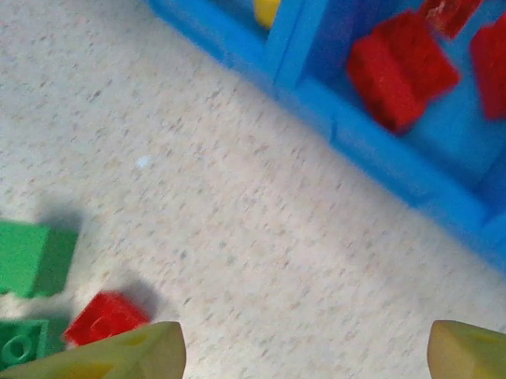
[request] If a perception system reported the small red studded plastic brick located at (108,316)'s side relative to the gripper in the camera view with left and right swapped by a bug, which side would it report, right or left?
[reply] Right.
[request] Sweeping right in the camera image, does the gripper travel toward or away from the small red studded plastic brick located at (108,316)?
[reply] Away from.
